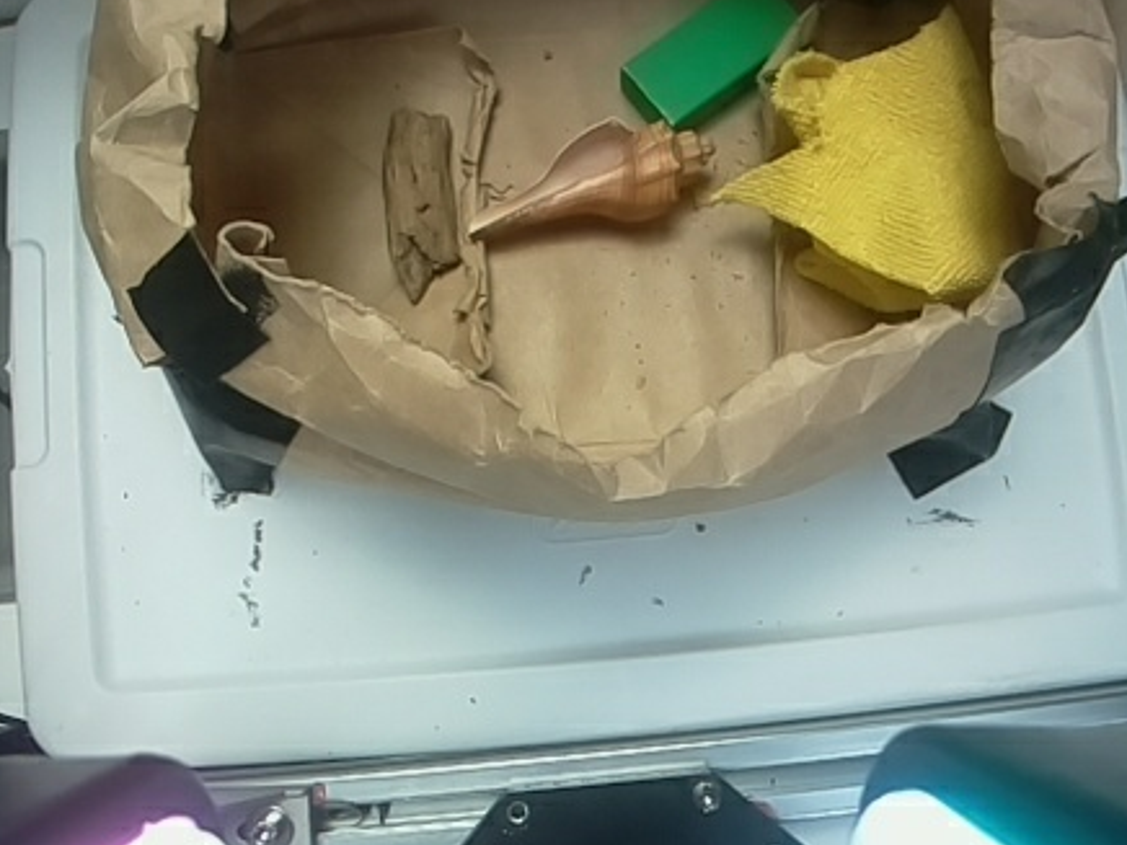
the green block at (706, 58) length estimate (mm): 62
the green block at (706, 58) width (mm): 32
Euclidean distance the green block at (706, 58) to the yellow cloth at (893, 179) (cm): 8
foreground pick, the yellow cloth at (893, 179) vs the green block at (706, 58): yellow cloth
